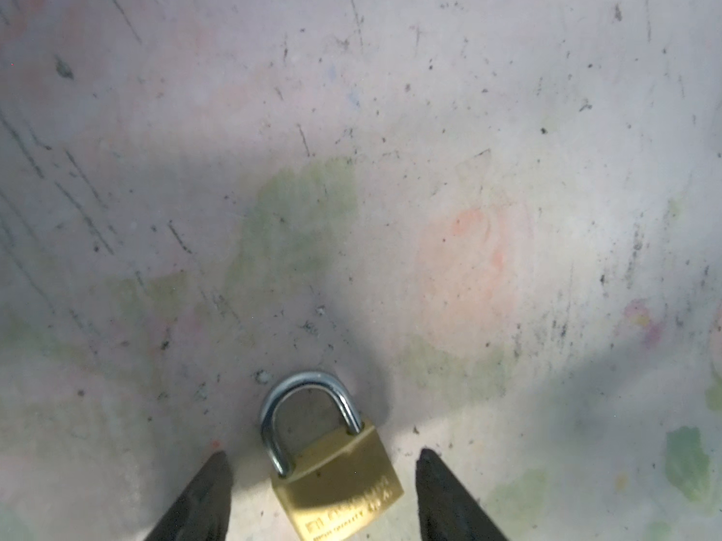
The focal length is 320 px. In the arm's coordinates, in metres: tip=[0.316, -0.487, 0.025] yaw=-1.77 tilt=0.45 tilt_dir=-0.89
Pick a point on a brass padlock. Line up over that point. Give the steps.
Brass padlock: at (335, 486)
Where the gripper would land: (313, 458)
Error right in the picture ~ 0.007 m
Error up in the picture ~ -0.009 m
Picture right, in the arm's axes = (cos(yaw), sin(yaw)) = (cos(-1.77), sin(-1.77)) = (-0.198, -0.980)
Picture up, in the arm's axes = (-sin(yaw), cos(yaw)) = (0.980, -0.198)
Move = error right * picture right + error up * picture up = 0.007 * (-0.198, -0.980) + (-0.009) * (0.980, -0.198) = (-0.010, -0.005) m
Target = tip + move = (0.316, -0.487) + (-0.010, -0.005) = (0.306, -0.492) m
Distance to move = sqrt((-0.010)**2 + (-0.005)**2) = 0.011 m
Lined up before the move (within 0.02 m)? 0.011 < 0.02, so yes
